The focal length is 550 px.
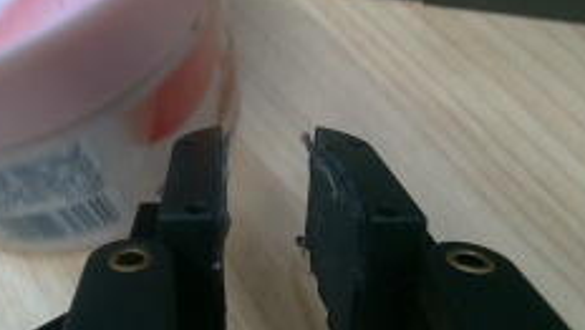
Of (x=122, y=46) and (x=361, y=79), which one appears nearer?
(x=122, y=46)

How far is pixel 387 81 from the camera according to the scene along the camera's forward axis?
0.505ft

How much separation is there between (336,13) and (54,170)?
0.101 m

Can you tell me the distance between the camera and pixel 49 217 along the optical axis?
10.9 centimetres

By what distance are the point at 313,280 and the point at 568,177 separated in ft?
0.217

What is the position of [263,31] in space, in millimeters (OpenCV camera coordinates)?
(-9, -40, 163)

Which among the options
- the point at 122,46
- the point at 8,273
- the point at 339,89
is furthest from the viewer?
the point at 339,89

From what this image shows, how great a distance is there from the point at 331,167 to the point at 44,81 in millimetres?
47

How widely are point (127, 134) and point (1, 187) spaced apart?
0.083 ft

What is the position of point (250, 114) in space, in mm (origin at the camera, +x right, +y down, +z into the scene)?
(-12, -14, 149)

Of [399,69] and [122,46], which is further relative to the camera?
[399,69]

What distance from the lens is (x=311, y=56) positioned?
158mm

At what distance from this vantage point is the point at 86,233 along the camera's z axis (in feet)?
0.390

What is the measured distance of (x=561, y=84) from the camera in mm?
154

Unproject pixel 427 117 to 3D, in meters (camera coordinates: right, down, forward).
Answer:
(0.034, -0.013, 0.149)

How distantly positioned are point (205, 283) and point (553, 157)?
102mm

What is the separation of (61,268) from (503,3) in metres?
0.137

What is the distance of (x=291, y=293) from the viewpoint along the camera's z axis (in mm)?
127

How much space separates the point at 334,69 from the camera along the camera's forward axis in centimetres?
15.6

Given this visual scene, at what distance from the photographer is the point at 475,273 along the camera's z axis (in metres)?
0.072

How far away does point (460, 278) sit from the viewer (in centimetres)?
7.0

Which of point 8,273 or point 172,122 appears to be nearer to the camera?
point 172,122

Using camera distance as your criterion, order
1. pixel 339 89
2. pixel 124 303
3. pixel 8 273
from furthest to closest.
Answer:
pixel 339 89
pixel 8 273
pixel 124 303
